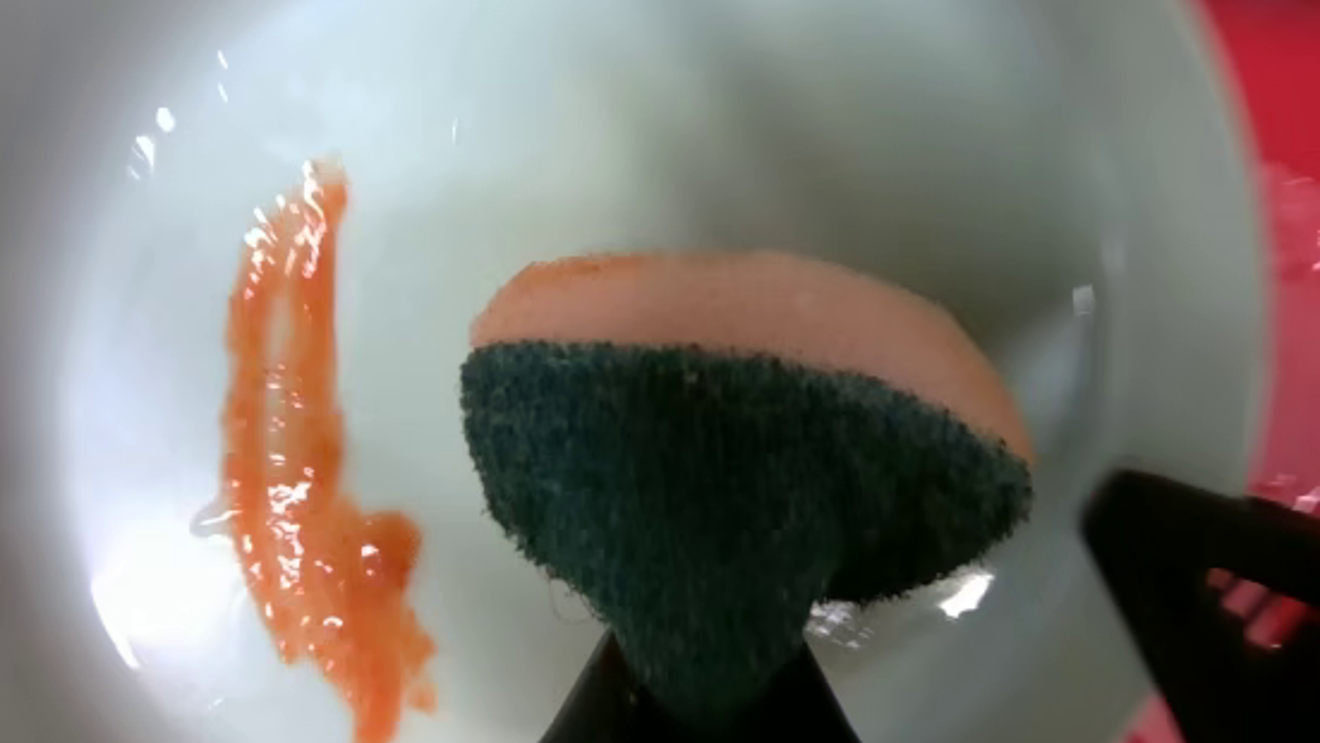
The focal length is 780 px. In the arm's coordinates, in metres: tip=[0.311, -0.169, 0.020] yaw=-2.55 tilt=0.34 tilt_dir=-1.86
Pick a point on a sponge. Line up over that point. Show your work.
Sponge: at (736, 482)
Spot straight below the gripper: (656, 526)
Gap right in the image: about -0.003 m
Gap up in the image: about 0.028 m
Image right, in the arm's axes = (cos(yaw), sin(yaw)) = (cos(-2.55), sin(-2.55)) = (-0.830, -0.558)
Image up, in the arm's axes = (-sin(yaw), cos(yaw)) = (0.558, -0.830)
Move = gap right * image right + gap up * image up = -0.003 * (-0.830, -0.558) + 0.028 * (0.558, -0.830) = (0.018, -0.022) m
Target = tip + move = (0.311, -0.169) + (0.018, -0.022) = (0.329, -0.191) m
Length of the move = sqrt(0.018^2 + (-0.022)^2) = 0.028 m
Lined up before moving (within 0.02 m)? 0.028 >= 0.02, so no
